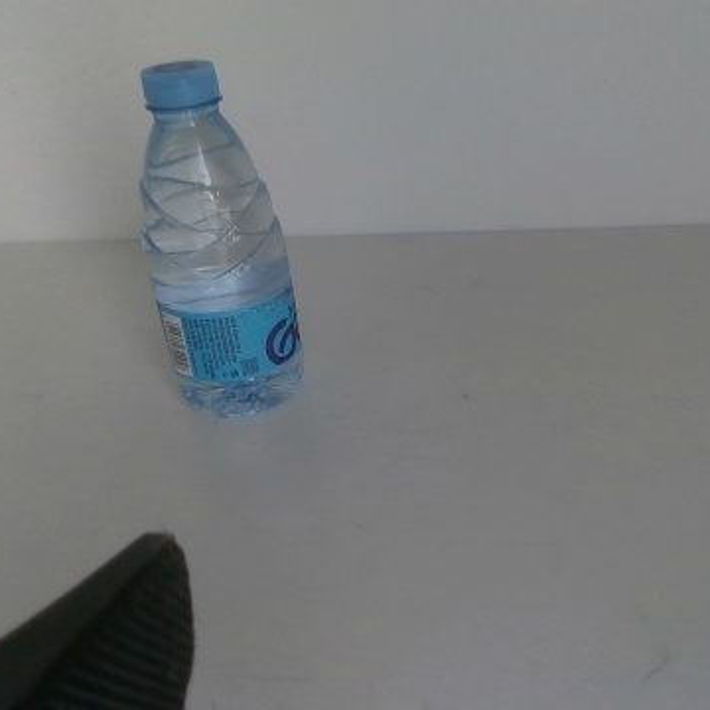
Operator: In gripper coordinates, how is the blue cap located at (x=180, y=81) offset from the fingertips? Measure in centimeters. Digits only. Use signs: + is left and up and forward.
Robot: [10.2, 5.2, 28.0]
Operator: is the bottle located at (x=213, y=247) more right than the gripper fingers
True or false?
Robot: False.
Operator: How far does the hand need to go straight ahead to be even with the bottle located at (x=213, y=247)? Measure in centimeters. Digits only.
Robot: 27.8
